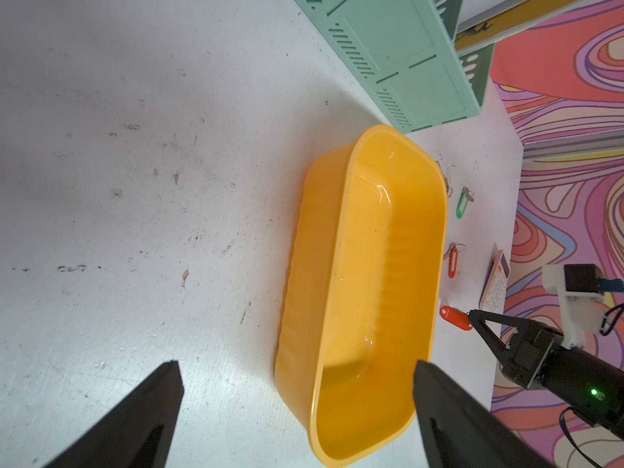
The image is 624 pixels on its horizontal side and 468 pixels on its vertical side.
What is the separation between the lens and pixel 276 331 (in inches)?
8.97

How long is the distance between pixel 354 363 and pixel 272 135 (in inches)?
9.54

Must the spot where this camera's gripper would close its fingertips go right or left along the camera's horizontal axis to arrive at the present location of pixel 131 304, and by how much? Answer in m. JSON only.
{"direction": "left", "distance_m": 0.104}

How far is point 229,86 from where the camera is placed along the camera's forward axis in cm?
18.7

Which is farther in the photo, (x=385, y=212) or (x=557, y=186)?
(x=557, y=186)

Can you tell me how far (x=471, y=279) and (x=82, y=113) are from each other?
605 millimetres

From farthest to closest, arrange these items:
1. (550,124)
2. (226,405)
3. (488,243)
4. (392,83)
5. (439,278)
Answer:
(550,124) → (488,243) → (439,278) → (392,83) → (226,405)

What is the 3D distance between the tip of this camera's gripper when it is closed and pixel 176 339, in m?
0.116

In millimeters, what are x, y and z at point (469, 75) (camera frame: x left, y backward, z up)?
(-172, -296, 162)

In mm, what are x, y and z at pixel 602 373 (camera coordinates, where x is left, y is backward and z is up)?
(-304, -297, -137)

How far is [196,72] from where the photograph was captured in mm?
171

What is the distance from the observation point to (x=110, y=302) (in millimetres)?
146

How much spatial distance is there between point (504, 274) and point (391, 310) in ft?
1.484

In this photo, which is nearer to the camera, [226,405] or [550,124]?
[226,405]

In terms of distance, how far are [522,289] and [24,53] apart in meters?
0.949

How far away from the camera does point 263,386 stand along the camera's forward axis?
22.2cm

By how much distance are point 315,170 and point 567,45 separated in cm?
60.0

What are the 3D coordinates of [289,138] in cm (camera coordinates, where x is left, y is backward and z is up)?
(2.0, -22.5, 7.7)

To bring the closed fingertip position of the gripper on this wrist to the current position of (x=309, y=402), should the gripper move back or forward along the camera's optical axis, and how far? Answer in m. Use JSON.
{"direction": "forward", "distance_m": 0.080}

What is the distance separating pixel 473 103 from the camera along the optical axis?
26.2cm

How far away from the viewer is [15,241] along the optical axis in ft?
0.390

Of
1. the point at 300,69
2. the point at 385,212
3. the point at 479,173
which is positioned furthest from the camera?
the point at 479,173

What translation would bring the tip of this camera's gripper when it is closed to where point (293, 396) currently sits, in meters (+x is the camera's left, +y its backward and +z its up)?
(0.008, -0.099, -0.064)

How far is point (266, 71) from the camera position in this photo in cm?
20.6

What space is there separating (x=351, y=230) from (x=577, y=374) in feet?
0.939

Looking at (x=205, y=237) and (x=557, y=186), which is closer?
(x=205, y=237)

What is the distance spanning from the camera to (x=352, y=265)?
28.8cm
